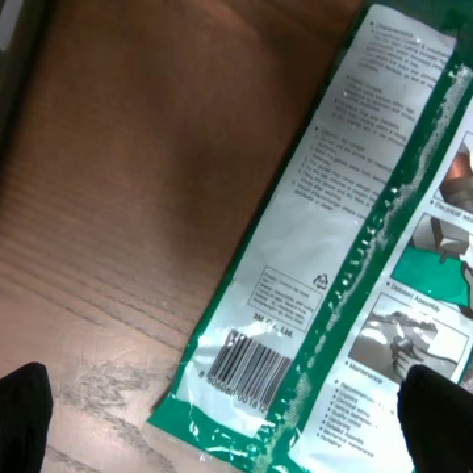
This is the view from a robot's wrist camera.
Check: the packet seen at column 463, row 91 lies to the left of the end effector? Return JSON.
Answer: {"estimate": false}
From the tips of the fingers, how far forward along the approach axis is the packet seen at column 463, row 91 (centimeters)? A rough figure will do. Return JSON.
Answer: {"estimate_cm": 16}
